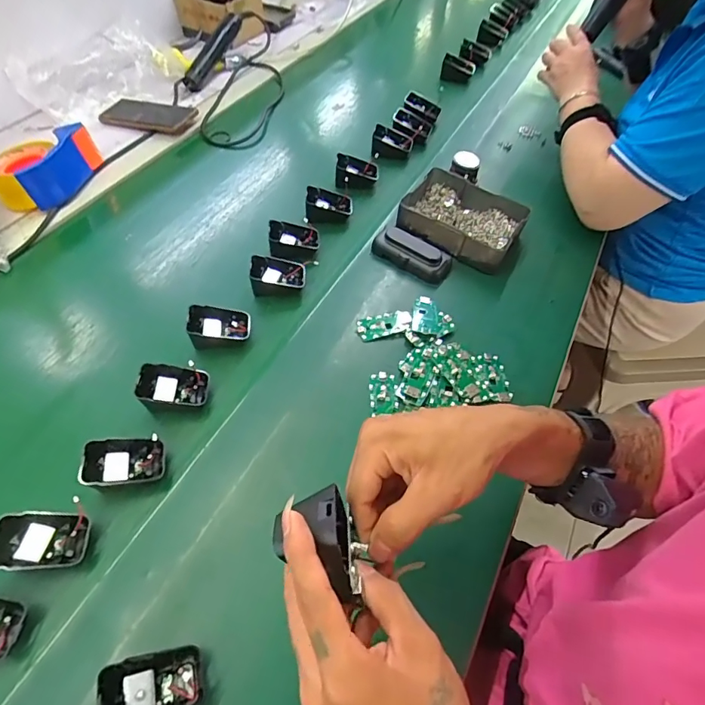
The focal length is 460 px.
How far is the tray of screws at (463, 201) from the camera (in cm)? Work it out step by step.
Opposite edges: (408, 192), (512, 245)
True size ≈ 16.6 cm
Size in the image = √((512 - 408)² + (245 - 192)²) = 117 px
Distance from the camera = focal length · true size / size in the image = 460 · 16.6 / 117 = 65.3 cm
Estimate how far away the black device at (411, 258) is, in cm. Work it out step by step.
Opposite edges: (375, 237), (448, 273)
True size ≈ 10.9 cm
Size in the image = √((448 - 375)² + (273 - 237)²) = 81 px
Distance from the camera = focal length · true size / size in the image = 460 · 10.9 / 81 = 61.9 cm
